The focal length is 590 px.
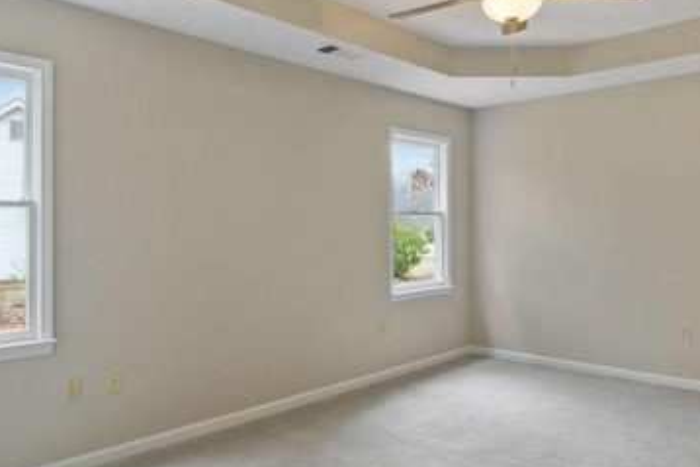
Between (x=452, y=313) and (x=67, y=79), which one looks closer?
(x=67, y=79)

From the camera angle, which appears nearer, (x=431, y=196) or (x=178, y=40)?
(x=178, y=40)

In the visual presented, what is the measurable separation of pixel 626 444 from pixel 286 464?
1995mm

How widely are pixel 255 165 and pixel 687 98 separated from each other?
3436 millimetres

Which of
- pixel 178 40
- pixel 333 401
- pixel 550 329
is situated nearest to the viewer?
pixel 178 40

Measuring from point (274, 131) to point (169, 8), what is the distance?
3.89ft

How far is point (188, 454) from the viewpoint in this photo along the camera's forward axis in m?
3.35

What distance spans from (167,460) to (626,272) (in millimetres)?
3893

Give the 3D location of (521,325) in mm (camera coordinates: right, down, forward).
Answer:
(1624, 870, 5651)

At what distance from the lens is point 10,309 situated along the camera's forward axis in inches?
117

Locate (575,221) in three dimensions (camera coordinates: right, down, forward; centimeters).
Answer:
(201, -11, 528)

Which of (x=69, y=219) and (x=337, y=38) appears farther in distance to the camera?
(x=337, y=38)

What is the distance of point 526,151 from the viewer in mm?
5572

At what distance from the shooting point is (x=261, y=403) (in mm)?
4033

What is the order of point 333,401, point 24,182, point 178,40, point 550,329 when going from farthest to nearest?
point 550,329
point 333,401
point 178,40
point 24,182

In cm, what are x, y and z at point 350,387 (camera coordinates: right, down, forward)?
(0, 121, 466)

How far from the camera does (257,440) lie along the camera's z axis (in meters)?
3.57

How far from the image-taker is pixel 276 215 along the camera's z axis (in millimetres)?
4129

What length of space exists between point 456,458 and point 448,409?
2.85ft

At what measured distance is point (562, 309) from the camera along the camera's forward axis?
212 inches

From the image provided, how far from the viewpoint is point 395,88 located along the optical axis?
5.04 meters

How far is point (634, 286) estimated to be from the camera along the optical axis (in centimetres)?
498

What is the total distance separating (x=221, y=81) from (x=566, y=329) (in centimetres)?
370
